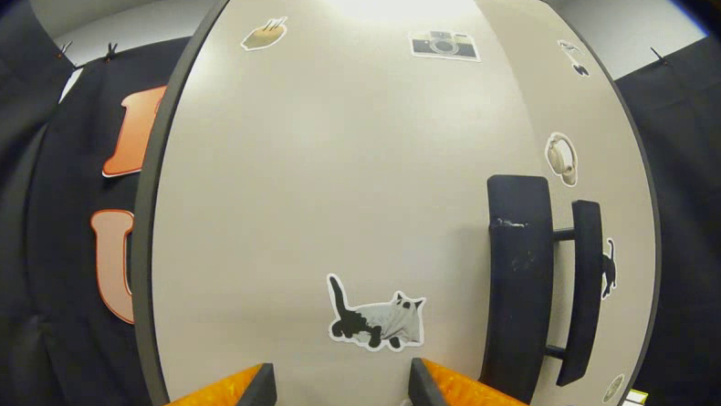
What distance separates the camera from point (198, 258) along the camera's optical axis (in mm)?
156

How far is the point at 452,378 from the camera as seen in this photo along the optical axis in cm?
11.0

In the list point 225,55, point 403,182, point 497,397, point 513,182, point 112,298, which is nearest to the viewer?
point 497,397

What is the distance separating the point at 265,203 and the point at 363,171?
6.2 cm

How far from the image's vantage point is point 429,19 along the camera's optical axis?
21.3cm

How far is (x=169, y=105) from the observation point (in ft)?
0.602

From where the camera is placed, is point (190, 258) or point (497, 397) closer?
point (497, 397)

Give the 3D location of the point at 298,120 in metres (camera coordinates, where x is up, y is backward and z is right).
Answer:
(0.061, -0.180, -0.039)

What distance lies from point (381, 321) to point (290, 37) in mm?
248

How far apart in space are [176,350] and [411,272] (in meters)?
0.162

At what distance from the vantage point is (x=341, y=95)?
0.185 m

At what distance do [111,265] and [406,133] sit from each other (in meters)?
0.743

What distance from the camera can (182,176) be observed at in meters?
0.170

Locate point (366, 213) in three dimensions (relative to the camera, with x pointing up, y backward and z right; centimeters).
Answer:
(-0.6, -16.4, 0.3)

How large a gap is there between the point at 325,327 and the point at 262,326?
37mm

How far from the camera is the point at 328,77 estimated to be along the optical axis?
190 millimetres

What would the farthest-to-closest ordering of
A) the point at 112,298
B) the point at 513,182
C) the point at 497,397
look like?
the point at 112,298 → the point at 513,182 → the point at 497,397

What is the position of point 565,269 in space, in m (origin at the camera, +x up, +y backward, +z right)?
(-0.045, -0.154, 0.137)

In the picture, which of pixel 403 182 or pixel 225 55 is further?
pixel 225 55

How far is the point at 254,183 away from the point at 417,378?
0.156 meters

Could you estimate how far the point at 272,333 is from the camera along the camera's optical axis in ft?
0.476

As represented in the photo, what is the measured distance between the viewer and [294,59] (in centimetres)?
19.5

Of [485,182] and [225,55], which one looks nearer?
[485,182]
